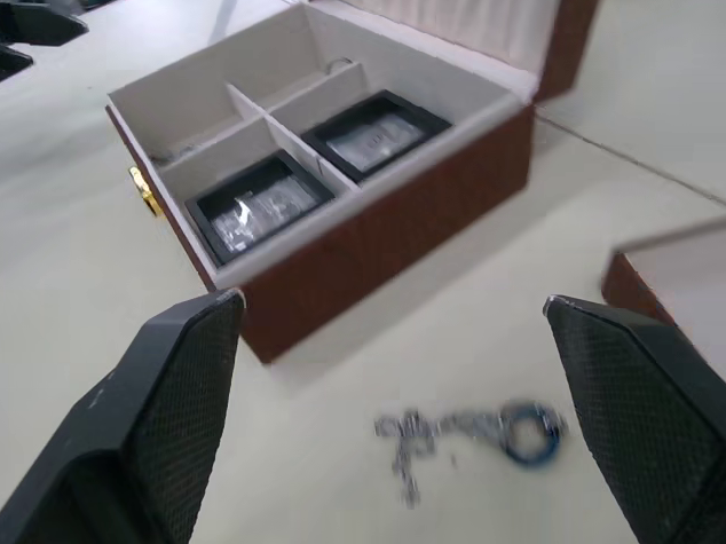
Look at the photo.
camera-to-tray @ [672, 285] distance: 18.2 cm
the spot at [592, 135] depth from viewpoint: 26.1 cm
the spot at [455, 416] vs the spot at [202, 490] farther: the spot at [455, 416]
